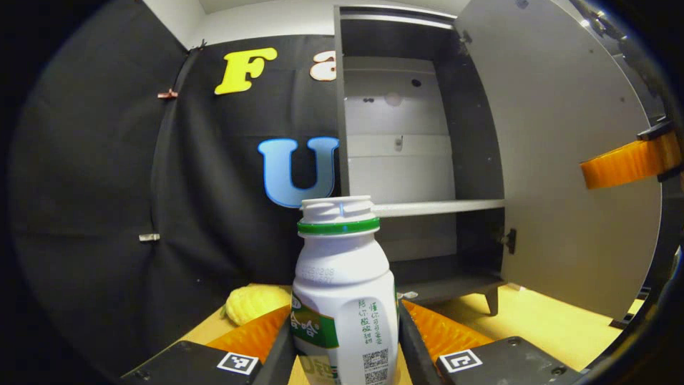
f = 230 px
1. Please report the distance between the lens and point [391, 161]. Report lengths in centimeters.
70.8 centimeters
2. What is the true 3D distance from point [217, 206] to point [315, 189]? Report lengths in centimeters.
41.5 centimeters
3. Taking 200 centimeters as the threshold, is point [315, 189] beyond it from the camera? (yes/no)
no
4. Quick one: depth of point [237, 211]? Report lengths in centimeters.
85.4 centimeters
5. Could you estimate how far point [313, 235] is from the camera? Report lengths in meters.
0.100 meters
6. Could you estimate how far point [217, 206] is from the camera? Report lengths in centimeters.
84.2 centimeters
